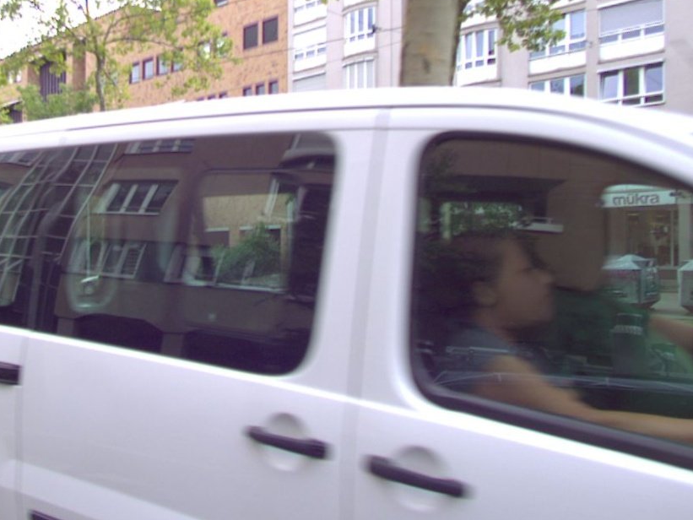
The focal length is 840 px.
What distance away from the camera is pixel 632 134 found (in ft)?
5.69

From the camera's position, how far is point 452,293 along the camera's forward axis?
5.88ft

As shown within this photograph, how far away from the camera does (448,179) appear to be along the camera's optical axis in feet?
5.98

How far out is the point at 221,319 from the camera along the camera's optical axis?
160 inches

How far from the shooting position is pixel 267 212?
2.21m

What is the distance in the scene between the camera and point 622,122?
1683mm

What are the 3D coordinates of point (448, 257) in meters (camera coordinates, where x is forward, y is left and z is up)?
(1.88, -0.21, 0.01)

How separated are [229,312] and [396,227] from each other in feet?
7.38

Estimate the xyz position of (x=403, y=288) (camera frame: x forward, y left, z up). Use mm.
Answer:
(1783, -109, -56)

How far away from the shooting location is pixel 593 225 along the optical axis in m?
3.28

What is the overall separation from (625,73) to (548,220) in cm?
154

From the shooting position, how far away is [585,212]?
10.6ft

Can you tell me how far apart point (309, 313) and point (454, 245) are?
201 centimetres

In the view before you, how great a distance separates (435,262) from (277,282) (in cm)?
43

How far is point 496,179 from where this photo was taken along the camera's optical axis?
5.87ft

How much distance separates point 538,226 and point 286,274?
1.38 meters

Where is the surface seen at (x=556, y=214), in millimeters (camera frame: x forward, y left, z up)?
(3368, -765, 167)

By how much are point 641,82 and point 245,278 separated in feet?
3.13
